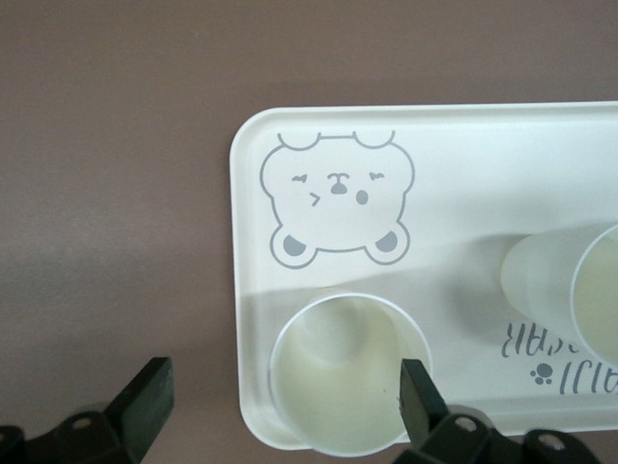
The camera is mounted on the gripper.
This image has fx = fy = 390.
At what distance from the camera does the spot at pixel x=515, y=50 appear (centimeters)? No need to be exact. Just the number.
27
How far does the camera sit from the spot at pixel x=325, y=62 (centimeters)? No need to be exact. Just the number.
26
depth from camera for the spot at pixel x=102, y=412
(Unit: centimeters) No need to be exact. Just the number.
11
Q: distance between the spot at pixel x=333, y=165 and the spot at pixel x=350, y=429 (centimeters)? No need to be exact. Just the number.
16
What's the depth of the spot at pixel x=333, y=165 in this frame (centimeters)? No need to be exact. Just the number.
26
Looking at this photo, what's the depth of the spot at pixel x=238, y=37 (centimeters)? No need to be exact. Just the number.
26
